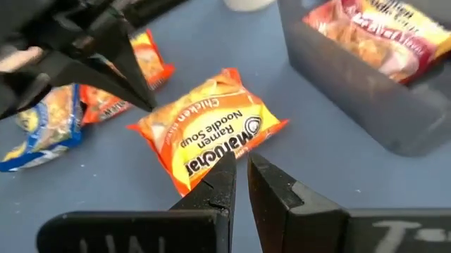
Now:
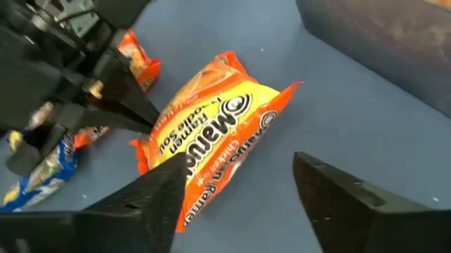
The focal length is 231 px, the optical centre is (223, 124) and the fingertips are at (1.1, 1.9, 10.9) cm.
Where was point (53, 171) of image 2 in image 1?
[61, 138]
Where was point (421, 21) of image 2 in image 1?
[363, 71]
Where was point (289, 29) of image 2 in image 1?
[278, 63]
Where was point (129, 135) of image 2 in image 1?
[133, 120]
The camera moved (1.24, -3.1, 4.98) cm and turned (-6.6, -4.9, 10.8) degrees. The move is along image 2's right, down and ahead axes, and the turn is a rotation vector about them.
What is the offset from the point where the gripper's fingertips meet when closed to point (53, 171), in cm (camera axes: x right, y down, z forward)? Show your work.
In image 1: (61, 138)
Lens distortion: small
Without the rotation = (61, 138) rotated by (6.6, 4.9, -10.8) degrees = (92, 138)
Shift in x = 92 - 53 = 39 px
Pixels from centre = 92 - 223 = -131 px
Depth = (focal length · move right - pixels from centre · move ahead) / shift = (231 · 1.24 - (-131) · 4.98) / 39 = (286.44 - (-652.38)) / 39 = 938.82 / 39 = 24.1 cm
Right of the camera ≈ -18.1 cm
Down from the camera ≈ 5.0 cm
Offset = (right, down, depth) - fingertips = (-18.1, 5.0, 24.1) - (1.1, 1.9, 10.9) = (-19.2, 3.1, 13.2) cm
Between the fingers? no
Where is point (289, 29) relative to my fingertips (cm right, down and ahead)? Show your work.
In image 1: (278, 63)
Lens distortion: small
Without the rotation = (278, 63) rotated by (6.6, 4.9, -10.8) degrees = (286, 20)
Shift in y = 20 - 29 = -9 px, too small to triangulate
Depth ≈ 20.5 cm
Right of the camera = (x - centre x) · depth / focal length = (289 - 223) · 20.5 / 231 = 5.9 cm
Down from the camera = (y - centre y) · depth / focal length = (29 - 124) · 20.5 / 231 = -8.4 cm
Offset = (right, down, depth) - fingertips = (5.9, -8.4, 20.5) - (1.1, 1.9, 10.9) = (4.8, -10.3, 9.6) cm
Between the fingers? no
